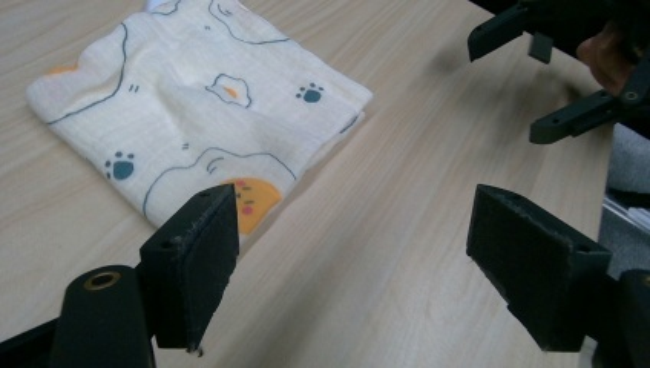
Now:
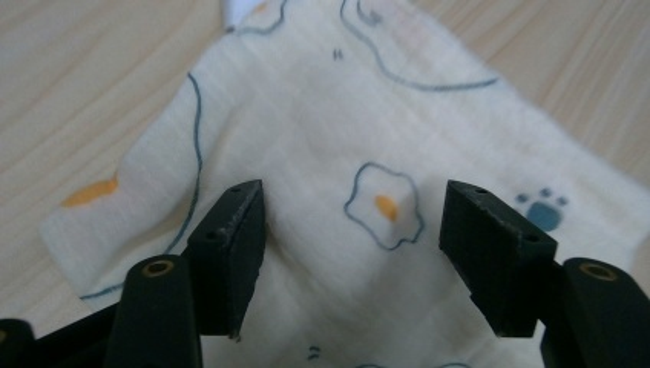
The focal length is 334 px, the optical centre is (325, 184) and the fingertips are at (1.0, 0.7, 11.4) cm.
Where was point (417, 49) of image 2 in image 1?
[250, 26]
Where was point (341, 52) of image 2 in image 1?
[209, 27]
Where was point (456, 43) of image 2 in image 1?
[270, 24]
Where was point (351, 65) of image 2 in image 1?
[215, 32]
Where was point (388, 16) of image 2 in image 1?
[235, 12]
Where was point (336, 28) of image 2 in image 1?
[206, 15]
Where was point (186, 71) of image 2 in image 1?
[120, 20]
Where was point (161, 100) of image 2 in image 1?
[104, 30]
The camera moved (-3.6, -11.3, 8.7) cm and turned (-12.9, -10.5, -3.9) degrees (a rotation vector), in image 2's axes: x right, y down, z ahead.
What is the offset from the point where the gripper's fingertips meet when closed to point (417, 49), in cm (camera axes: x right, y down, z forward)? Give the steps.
Same point in image 1: (250, 26)
Lens distortion: small
Without the rotation = (250, 26) rotated by (12.9, 10.5, 3.9) degrees = (321, -77)
Parallax in y = -77 − 49 = -126 px
Pixels from centre = -77 − 184 = -261 px
Depth = (focal length × move down − pixels from centre × move ahead) / parallax = (334 × (-11.3) − (-261) × 8.7) / (-126) = (-3774.2 − (-2270.7)) / (-126) = -1503.5 / (-126) = 11.9 cm
Right of the camera = (x − centre x) × depth / focal length = (417 − 325) × 11.9 / 334 = 3.3 cm
Down from the camera = (y − centre y) × depth / focal length = (49 − 184) × 11.9 / 334 = -4.8 cm
From the fingertips = (right, down, depth) − fingertips = (3.3, -4.8, 11.9) − (1.0, 0.7, 11.4) = (2.3, -5.5, 0.5) cm
Would the fingertips close on that exact spot? no
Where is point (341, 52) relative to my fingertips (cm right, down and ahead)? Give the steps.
Same point in image 1: (209, 27)
Lens distortion: small
Without the rotation = (209, 27) rotated by (12.9, 10.5, 3.9) degrees = (277, -74)
Parallax in y = -74 − 52 = -126 px
Pixels from centre = -74 − 184 = -258 px
Depth = (focal length × move down − pixels from centre × move ahead) / parallax = (334 × (-11.3) − (-258) × 8.7) / (-126) = (-3774.2 − (-2244.6)) / (-126) = -1529.6 / (-126) = 12.1 cm
Right of the camera = (x − centre x) × depth / focal length = (341 − 325) × 12.1 / 334 = 0.6 cm
Down from the camera = (y − centre y) × depth / focal length = (52 − 184) × 12.1 / 334 = -4.8 cm
From the fingertips = (right, down, depth) − fingertips = (0.6, -4.8, 12.1) − (1.0, 0.7, 11.4) = (-0.4, -5.5, 0.7) cm
Would the fingertips close on that exact spot? no
